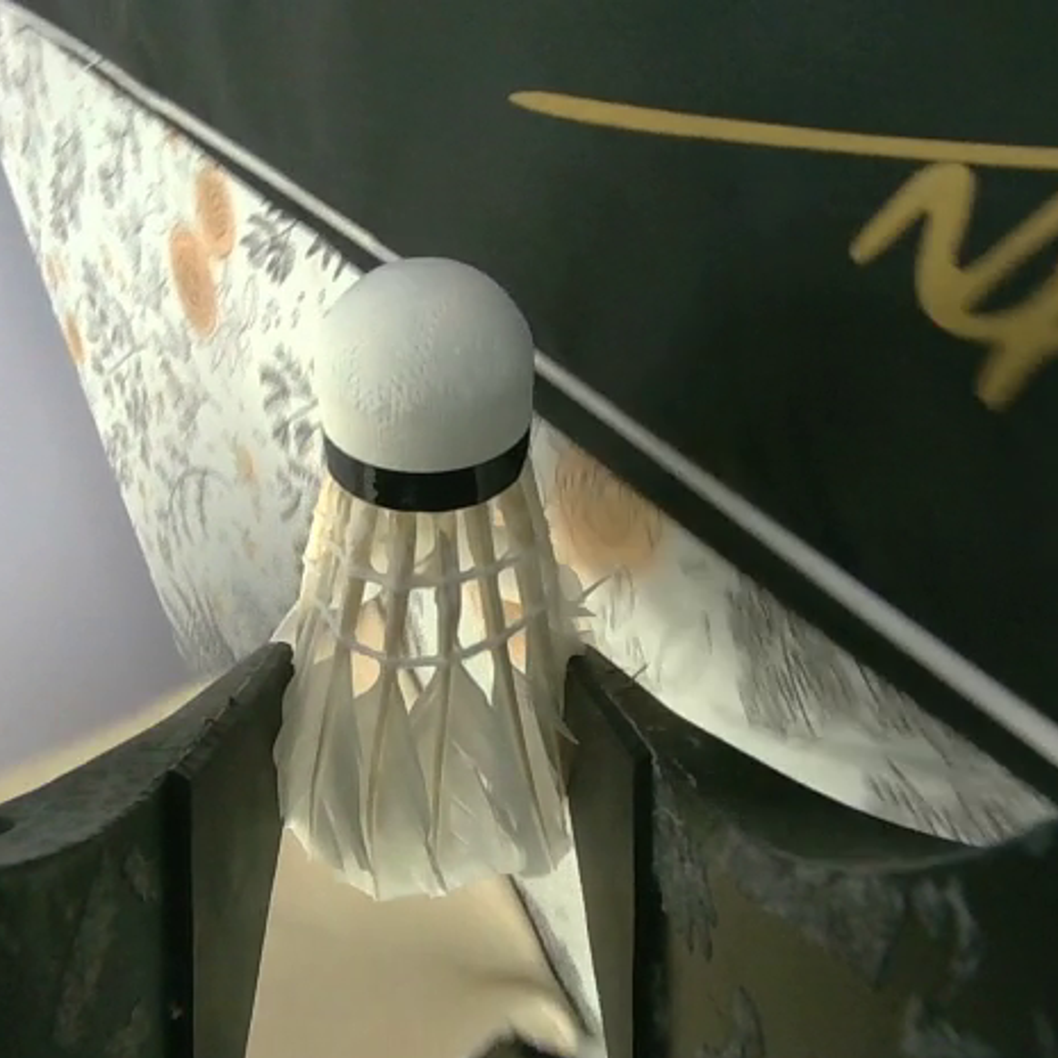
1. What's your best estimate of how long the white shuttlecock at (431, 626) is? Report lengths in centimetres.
8.9 centimeters.
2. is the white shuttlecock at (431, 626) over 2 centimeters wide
Yes.
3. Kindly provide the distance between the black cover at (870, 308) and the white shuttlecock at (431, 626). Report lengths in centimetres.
6.7 centimeters.
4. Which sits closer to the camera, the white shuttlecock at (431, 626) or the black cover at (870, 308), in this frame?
The black cover.
